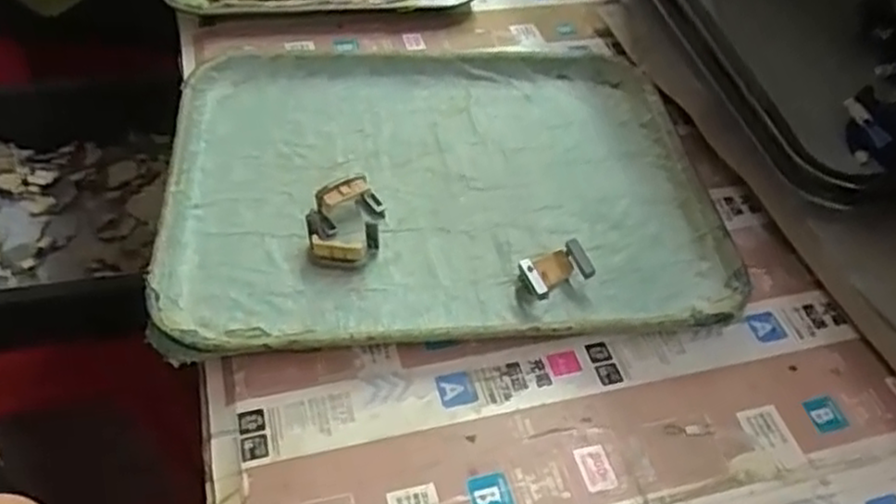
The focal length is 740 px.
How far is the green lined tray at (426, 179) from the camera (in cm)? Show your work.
Edge pixels: (145, 296), (741, 254)
Real span ≈ 39.5 cm
Span in the image = sqrt((741 - 145)^2 + (296 - 254)^2) = 597 px
Depth = focal length * real span / span in the image = 740 * 39.5 / 597 = 49.0 cm
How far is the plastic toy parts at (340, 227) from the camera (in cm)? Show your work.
Edge pixels: (353, 175), (352, 269)
Real span ≈ 5.7 cm
Span in the image = sqrt((353 - 352)^2 + (269 - 175)^2) = 94 px
Depth = focal length * real span / span in the image = 740 * 5.7 / 94 = 44.9 cm
